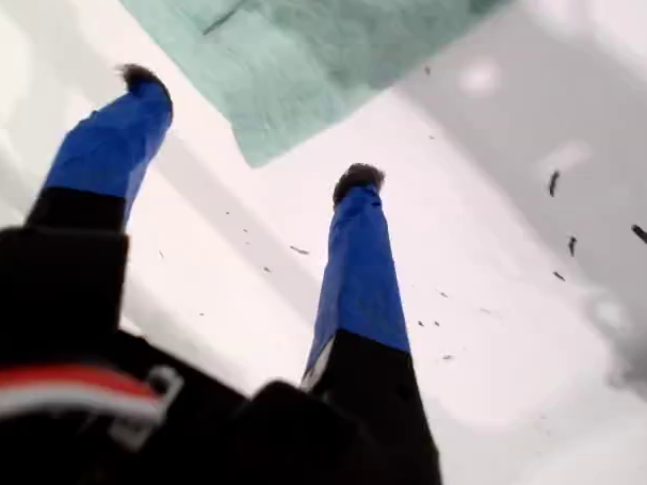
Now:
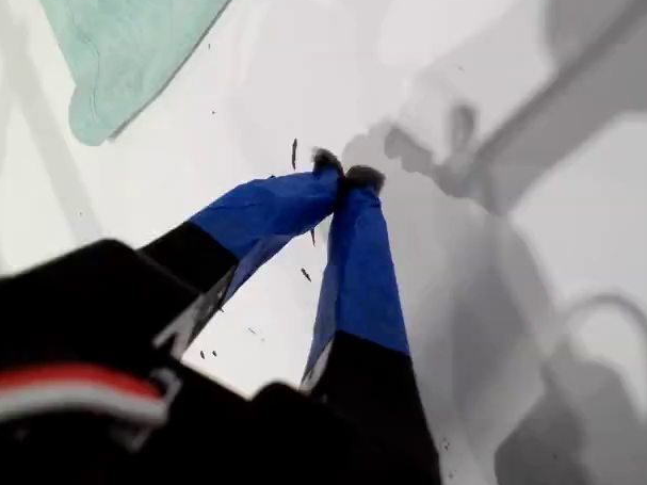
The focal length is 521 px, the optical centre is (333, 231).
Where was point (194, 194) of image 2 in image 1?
[440, 188]
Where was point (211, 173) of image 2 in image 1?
[467, 170]
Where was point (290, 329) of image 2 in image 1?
[563, 291]
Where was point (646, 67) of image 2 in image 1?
out of view
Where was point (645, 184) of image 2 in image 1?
out of view
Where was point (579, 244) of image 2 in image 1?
out of view
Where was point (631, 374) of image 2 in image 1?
out of view
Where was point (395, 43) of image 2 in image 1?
out of view
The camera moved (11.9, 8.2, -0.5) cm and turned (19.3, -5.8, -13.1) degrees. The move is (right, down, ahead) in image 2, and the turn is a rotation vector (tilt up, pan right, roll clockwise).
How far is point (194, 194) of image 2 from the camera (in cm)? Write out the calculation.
Same point in image 1: (440, 188)
Lens distortion: small
Corrected for the turn = (440, 188) rotated by (-19.3, 5.8, 13.1) degrees = (488, 400)
Shift in x = 488 - 194 = 294 px
Pixels from centre = 488 - 333 = 155 px
Depth = (focal length * move right - pixels from centre * move ahead) / shift = (521 * 11.9 - 155 * (-0.5)) / 294 = (6199.9 - (-77.5)) / 294 = 6277.4 / 294 = 21.4 cm
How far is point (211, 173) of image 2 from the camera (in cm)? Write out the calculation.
Same point in image 1: (467, 170)
Lens distortion: small
Corrected for the turn = (467, 170) rotated by (-19.3, 5.8, 13.1) degrees = (520, 388)
Shift in x = 520 - 211 = 309 px
Pixels from centre = 520 - 333 = 187 px
Depth = (focal length * move right - pixels from centre * move ahead) / shift = (521 * 11.9 - 187 * (-0.5)) / 309 = (6199.9 - (-93.5)) / 309 = 6293.4 / 309 = 20.4 cm
